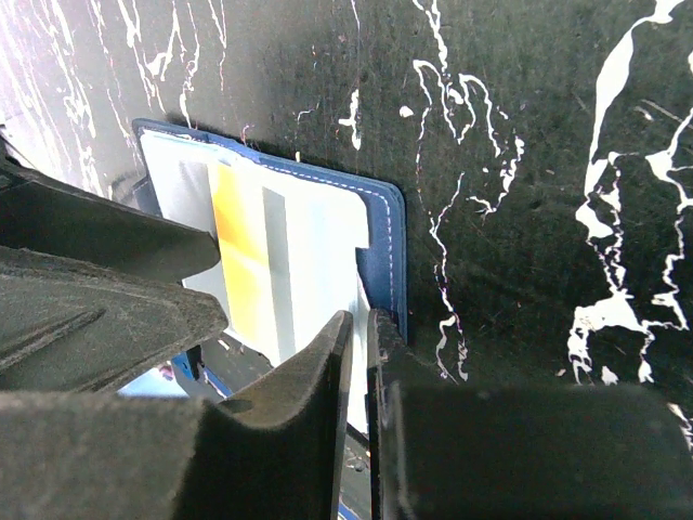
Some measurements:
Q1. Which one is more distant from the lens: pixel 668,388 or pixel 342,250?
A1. pixel 342,250

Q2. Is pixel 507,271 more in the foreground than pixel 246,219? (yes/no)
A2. yes

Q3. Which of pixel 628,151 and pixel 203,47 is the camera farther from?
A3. pixel 203,47

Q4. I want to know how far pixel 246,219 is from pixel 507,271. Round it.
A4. 4 inches

